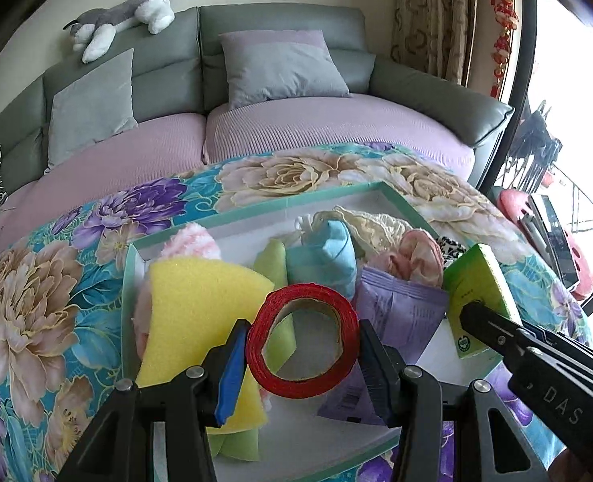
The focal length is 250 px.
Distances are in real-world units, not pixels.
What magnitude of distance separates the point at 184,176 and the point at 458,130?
2.625ft

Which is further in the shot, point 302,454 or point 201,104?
point 201,104

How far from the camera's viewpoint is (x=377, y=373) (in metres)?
0.08

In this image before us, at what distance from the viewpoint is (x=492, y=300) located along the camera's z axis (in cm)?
10.7

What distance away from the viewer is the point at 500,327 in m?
0.09

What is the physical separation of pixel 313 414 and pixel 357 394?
0.04 m

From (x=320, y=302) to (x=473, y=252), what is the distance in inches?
4.02

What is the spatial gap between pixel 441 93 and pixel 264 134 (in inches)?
28.19

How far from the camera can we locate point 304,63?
0.67 m

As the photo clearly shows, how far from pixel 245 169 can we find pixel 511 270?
1.265 feet

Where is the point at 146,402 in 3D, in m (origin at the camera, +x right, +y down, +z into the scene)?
(-0.051, 0.053, 0.058)

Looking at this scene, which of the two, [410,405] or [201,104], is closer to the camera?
[410,405]

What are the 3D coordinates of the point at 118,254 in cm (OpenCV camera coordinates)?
(-21.1, 1.0, 23.6)

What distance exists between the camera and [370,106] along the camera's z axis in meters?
0.66

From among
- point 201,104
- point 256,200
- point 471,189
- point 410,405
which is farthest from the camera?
point 201,104

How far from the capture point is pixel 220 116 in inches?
25.78

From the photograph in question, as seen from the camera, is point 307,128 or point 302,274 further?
point 307,128

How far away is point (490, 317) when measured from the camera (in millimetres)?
100

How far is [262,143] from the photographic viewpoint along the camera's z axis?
0.46 metres

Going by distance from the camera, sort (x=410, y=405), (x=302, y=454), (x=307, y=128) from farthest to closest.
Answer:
(x=307, y=128)
(x=302, y=454)
(x=410, y=405)

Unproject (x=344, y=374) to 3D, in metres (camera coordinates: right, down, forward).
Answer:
(0.021, 0.058, 0.095)

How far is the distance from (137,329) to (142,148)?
50.2 centimetres

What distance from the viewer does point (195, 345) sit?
0.346ft
